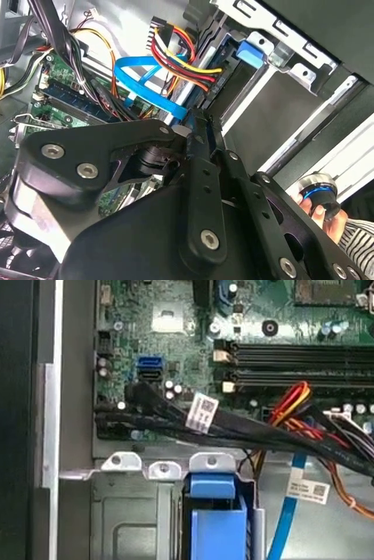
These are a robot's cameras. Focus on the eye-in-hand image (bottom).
3D distance between the surface at (343, 369) and the blue-framed disk at (218, 543) ... 18.7 centimeters.
less depth (the surface at (147, 290) vs the blue-framed disk at (218, 543)) ... The blue-framed disk at (218, 543).
the surface at (343, 369) distance to camera ... 30.7 centimeters.
the surface at (285, 473) z distance from camera ... 32.0 centimeters.
the surface at (221, 430) depth value ... 24.2 centimeters.
